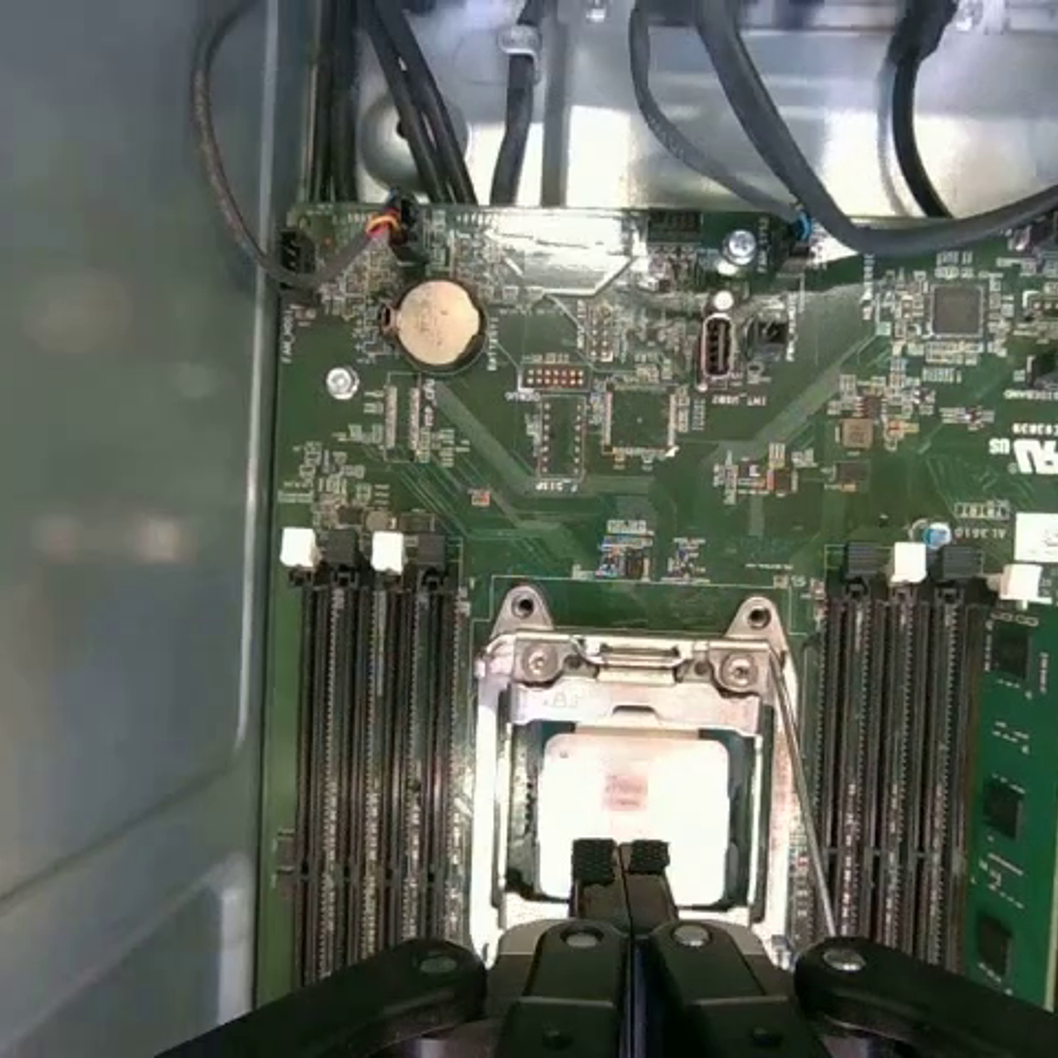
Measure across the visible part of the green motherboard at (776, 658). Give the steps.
Actual size ≈ 16.4 cm
Endpoints: (768, 936), (790, 231)
Size in the image = sqrt((790 - 768)^2 + (936 - 231)^2) = 705 px
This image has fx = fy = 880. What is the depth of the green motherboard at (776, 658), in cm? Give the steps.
Depth = focal length * actual size / size in the image = 880 * 16.4 / 705 = 20.5 cm
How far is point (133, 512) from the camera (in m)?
0.16
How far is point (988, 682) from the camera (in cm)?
19.4
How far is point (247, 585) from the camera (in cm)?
20.6
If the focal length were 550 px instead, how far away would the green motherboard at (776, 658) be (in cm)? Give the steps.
Depth = focal length * actual size / size in the image = 550 * 16.4 / 705 = 12.8 cm
